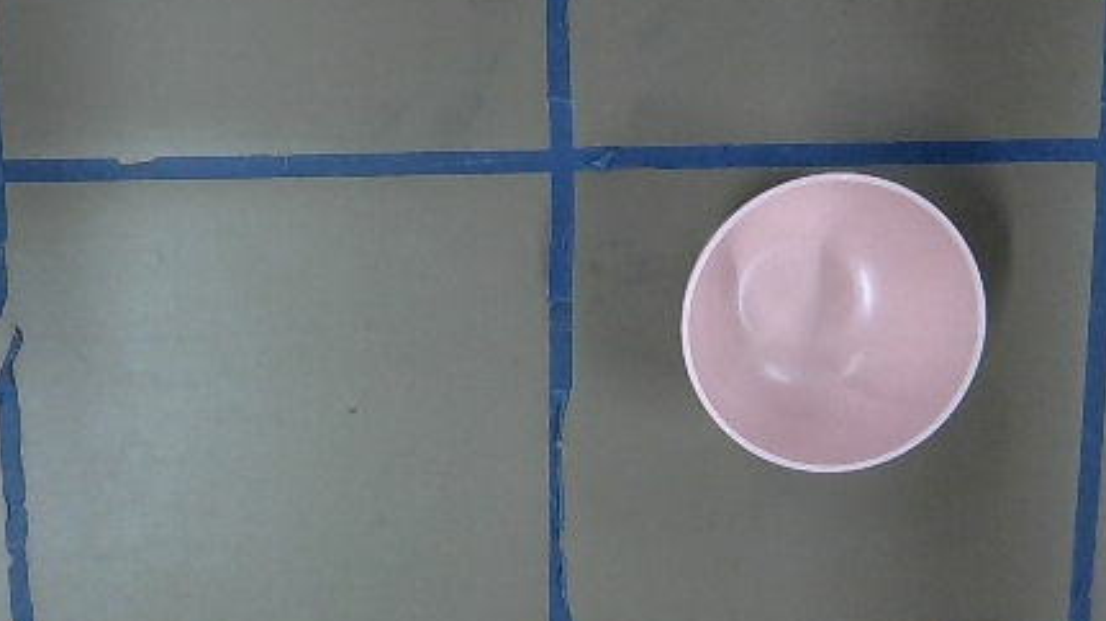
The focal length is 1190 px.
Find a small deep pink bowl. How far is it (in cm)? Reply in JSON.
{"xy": [830, 322], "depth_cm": 52.1}
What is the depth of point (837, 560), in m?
0.541
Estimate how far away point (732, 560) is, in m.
0.540
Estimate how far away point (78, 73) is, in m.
0.506
